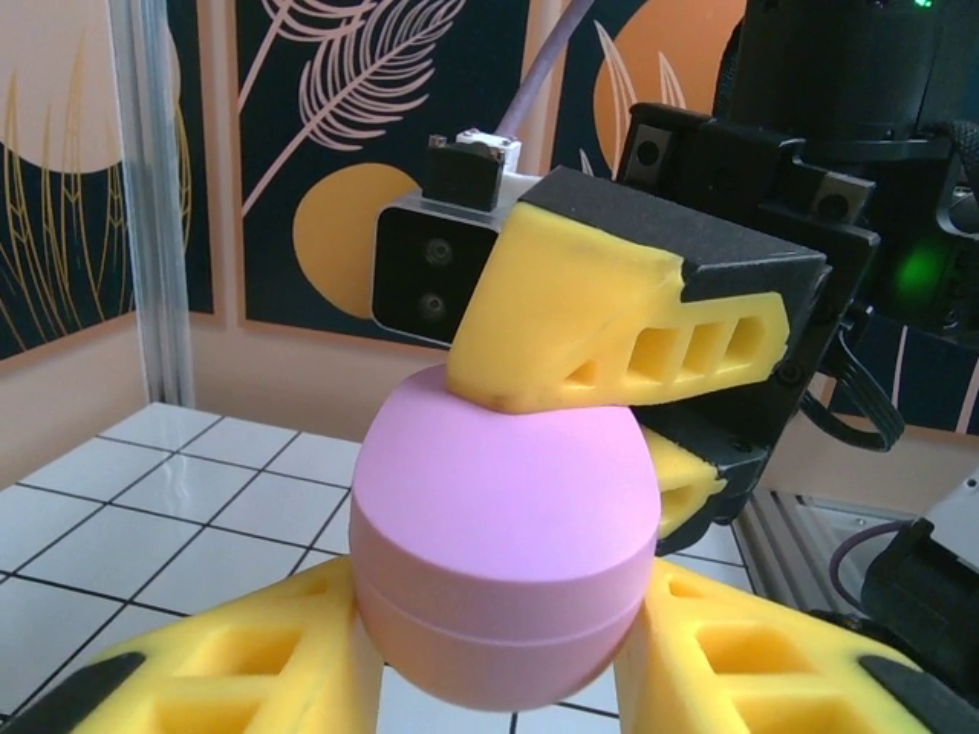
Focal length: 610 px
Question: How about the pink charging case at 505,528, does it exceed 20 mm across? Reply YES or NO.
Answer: YES

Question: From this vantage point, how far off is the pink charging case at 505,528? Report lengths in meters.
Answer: 0.066 m

